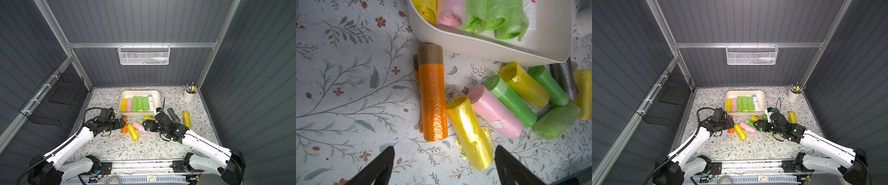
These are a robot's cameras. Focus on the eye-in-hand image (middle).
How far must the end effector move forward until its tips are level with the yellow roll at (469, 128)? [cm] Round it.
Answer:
7 centimetres
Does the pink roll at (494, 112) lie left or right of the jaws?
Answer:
Right
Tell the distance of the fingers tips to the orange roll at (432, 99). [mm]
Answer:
82 millimetres
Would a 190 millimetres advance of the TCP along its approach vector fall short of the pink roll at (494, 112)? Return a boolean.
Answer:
False
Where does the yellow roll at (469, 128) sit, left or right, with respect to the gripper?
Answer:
Right
